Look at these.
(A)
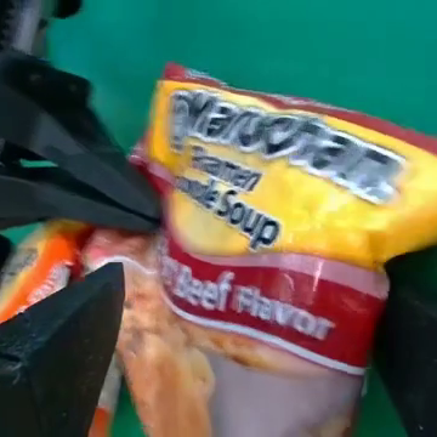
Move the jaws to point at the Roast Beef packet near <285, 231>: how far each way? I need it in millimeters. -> right: 7, up: 22
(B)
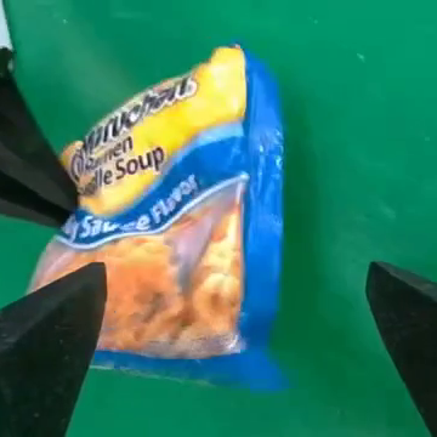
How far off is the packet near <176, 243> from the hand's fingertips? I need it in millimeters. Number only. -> 34
